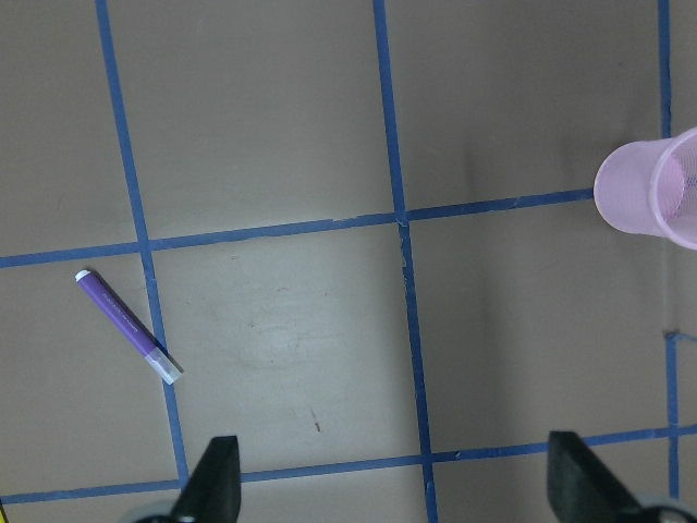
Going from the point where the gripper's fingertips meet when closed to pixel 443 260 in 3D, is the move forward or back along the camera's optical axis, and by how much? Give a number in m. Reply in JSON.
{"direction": "forward", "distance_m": 0.308}

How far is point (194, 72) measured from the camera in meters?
0.447

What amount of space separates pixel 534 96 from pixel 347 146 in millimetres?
170

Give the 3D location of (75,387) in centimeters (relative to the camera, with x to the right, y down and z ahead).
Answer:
(-26.8, 12.1, 49.1)

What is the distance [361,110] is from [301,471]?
0.351 metres

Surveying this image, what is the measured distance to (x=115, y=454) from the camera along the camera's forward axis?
50.0 cm

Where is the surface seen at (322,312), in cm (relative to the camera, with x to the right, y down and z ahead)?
(-2.7, 4.6, 47.7)

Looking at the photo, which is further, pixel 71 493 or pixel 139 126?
pixel 71 493

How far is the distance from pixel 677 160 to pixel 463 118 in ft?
0.632

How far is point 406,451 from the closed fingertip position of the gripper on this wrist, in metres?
0.361

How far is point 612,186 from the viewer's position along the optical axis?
42.4 centimetres

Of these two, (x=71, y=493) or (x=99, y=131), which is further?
(x=71, y=493)

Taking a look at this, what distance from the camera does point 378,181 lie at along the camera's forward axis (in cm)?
45.9

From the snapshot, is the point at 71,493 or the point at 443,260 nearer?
the point at 443,260

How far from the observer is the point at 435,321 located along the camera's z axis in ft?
1.564

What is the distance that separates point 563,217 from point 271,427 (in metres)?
0.340

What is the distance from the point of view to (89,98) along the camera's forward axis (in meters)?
0.452

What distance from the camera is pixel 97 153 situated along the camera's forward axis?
1.506 feet

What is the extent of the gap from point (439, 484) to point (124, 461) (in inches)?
12.33

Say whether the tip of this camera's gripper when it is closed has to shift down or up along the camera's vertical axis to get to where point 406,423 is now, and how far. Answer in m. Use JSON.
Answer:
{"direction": "down", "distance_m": 0.098}

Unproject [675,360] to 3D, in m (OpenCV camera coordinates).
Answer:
(0.308, 0.092, 0.479)

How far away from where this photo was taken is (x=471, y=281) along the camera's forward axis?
471 mm

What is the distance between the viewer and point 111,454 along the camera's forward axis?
50.1 cm

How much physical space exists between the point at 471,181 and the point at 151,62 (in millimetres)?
303

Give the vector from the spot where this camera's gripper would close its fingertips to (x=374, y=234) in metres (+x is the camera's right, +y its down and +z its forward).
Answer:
(0.008, -0.084, 0.305)
